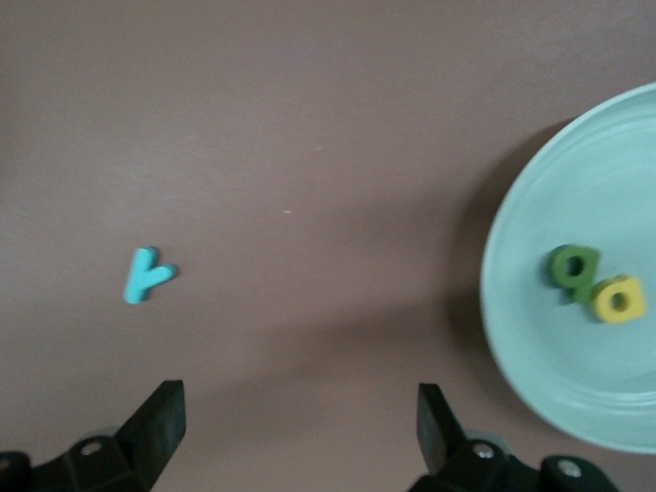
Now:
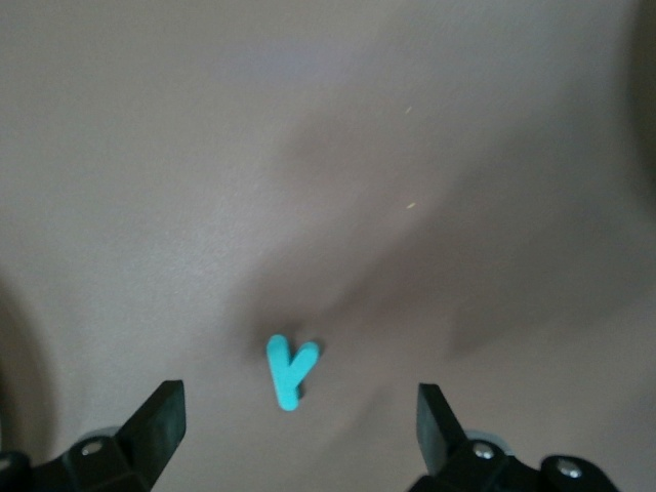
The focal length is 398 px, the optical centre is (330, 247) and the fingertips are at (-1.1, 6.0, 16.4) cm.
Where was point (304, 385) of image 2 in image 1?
[151, 291]
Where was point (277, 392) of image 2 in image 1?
[126, 285]
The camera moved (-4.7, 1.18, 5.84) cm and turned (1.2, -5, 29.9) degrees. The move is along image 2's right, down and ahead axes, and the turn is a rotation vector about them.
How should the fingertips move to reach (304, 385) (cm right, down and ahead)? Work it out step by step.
Match in image 1: (151, 291)
Lens distortion: small
Without the rotation = (151, 291) rotated by (-1.2, 5, -29.9) degrees = (235, 370)
Disparity in x = 235 - 304 = -69 px
Pixels from centre = 235 - 330 = -95 px
Depth = (focal length * move right - pixels from centre * move ahead) / disparity = (398 * (-4.7) - (-95) * 5.84) / (-69) = (-1870.6 - (-554.8)) / (-69) = -1315.8 / (-69) = 19.1 cm
Right of the camera = (x - centre x) * depth / focal length = (304 - 330) * 19.1 / 398 = -1.2 cm
Down from the camera = (y - centre y) * depth / focal length = (385 - 247) * 19.1 / 398 = 6.6 cm
From the fingertips = (right, down, depth) - fingertips = (-1.2, 6.6, 19.1) - (-1.1, 6.0, 16.4) = (-0.1, 0.6, 2.7) cm
Is that point where the fingertips would close? no
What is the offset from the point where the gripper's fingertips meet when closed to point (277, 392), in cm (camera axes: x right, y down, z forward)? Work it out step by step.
Match in image 1: (126, 285)
Lens distortion: small
Without the rotation = (126, 285) rotated by (-1.2, 5, -29.9) degrees = (212, 377)
Disparity in x = 212 - 277 = -65 px
Pixels from centre = 212 - 330 = -118 px
Depth = (focal length * move right - pixels from centre * move ahead) / disparity = (398 * (-4.7) - (-118) * 5.84) / (-65) = (-1870.6 - (-689.12)) / (-65) = -1181.48 / (-65) = 18.2 cm
Right of the camera = (x - centre x) * depth / focal length = (277 - 330) * 18.2 / 398 = -2.4 cm
Down from the camera = (y - centre y) * depth / focal length = (392 - 247) * 18.2 / 398 = 6.6 cm
From the fingertips = (right, down, depth) - fingertips = (-2.4, 6.6, 18.2) - (-1.1, 6.0, 16.4) = (-1.3, 0.6, 1.8) cm
Is that point where the fingertips would close? no
